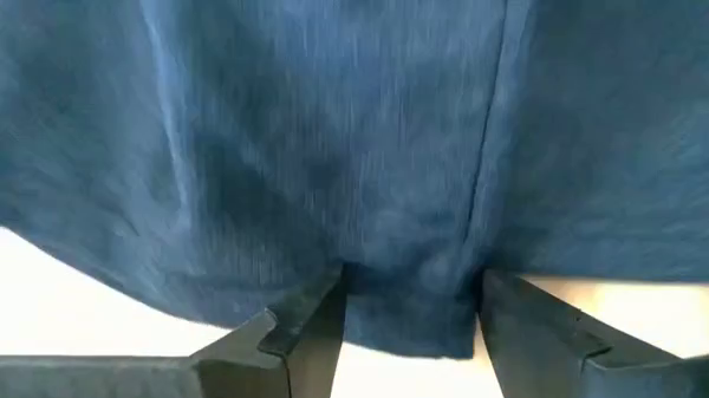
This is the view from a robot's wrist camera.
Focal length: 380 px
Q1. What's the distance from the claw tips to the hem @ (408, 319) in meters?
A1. approximately 0.011 m

